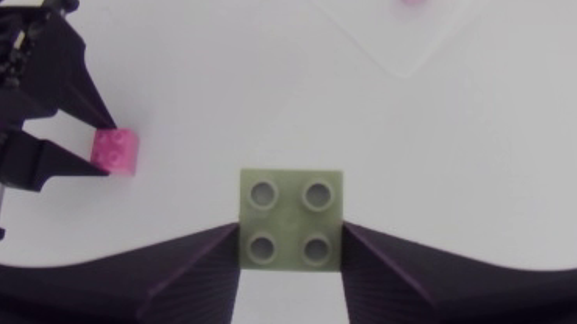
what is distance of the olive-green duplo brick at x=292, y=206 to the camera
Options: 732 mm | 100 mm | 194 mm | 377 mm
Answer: 100 mm
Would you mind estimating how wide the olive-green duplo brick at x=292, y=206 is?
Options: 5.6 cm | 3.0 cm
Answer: 3.0 cm
